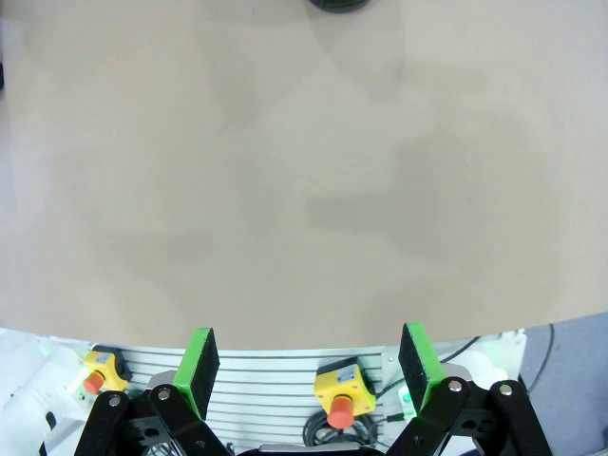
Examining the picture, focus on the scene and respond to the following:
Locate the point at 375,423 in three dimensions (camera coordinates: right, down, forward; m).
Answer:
(0.131, 0.340, 0.551)

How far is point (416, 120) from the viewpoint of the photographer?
26.2 cm

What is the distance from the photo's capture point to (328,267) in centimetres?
32.2

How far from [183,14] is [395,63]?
0.191 m

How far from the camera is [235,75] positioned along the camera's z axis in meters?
0.271

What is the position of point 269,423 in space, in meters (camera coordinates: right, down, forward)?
(-0.067, 0.375, 0.616)

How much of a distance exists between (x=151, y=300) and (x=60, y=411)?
479 millimetres

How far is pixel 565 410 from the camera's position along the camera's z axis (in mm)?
1410

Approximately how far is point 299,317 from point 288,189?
0.133 meters

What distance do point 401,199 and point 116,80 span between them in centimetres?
29.6

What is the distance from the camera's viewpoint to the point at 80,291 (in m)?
0.391

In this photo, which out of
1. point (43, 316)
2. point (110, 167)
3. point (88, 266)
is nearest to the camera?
point (110, 167)

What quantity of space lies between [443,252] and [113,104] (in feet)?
1.149

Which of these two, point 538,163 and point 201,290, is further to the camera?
point 201,290

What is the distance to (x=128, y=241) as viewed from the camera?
34.8cm

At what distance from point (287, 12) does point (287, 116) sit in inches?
3.56

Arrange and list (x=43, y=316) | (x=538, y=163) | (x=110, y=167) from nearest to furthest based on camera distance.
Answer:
(x=538, y=163) < (x=110, y=167) < (x=43, y=316)

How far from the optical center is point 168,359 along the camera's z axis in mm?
594

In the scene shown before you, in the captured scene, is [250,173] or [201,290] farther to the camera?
[201,290]

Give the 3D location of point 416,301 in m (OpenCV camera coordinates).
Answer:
(0.110, 0.065, 0.321)

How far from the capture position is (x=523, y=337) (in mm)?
455

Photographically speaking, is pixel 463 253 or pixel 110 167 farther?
pixel 110 167

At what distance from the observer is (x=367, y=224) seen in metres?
0.301
